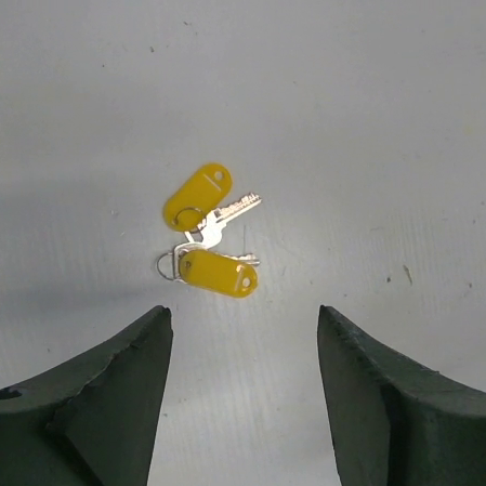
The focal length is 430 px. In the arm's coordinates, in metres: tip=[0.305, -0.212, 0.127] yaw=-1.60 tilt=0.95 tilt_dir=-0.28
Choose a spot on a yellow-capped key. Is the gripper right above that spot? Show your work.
Yellow-capped key: pixel (208, 186)
Going straight down, the gripper lands at: (187, 297)
Offset right in the image: about 0.011 m
Offset up in the image: about 0.066 m
Image right, in the arm's axes = (cos(yaw), sin(yaw)) = (cos(-1.60), sin(-1.60)) = (-0.029, -1.000)
Image up, in the arm's axes = (-sin(yaw), cos(yaw)) = (1.000, -0.029)
Move = offset right * image right + offset up * image up = 0.011 * (-0.029, -1.000) + 0.066 * (1.000, -0.029) = (0.066, -0.013) m
Goal = tip + move = (0.305, -0.212) + (0.066, -0.013) = (0.371, -0.225) m
Distance to move = sqrt(0.066^2 + (-0.013)^2) = 0.067 m
Lined up (within 0.02 m)? 0.067 >= 0.02, so no
